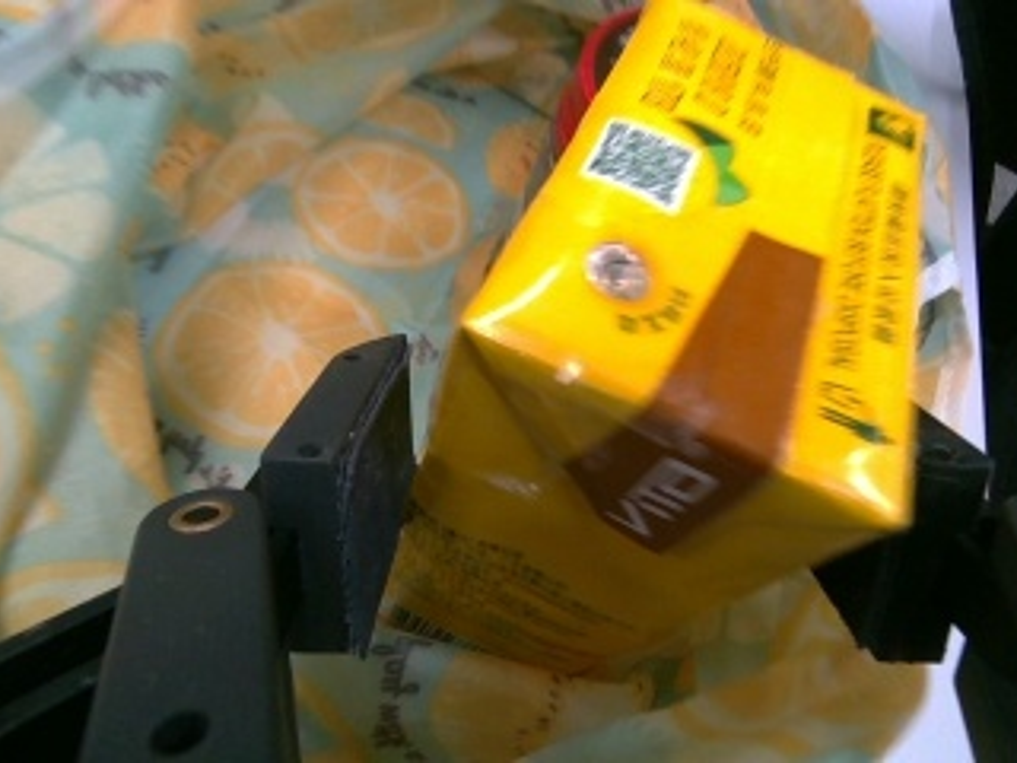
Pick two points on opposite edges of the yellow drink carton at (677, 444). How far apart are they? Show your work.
Real size: about 9.1 cm
Endpoints: (615, 679), (784, 43)
Apparent size = sqrt((784 - 615)^2 + (679 - 43)^2) = 658 px
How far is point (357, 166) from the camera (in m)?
0.20
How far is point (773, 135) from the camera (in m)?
0.08
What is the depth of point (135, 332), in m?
0.12
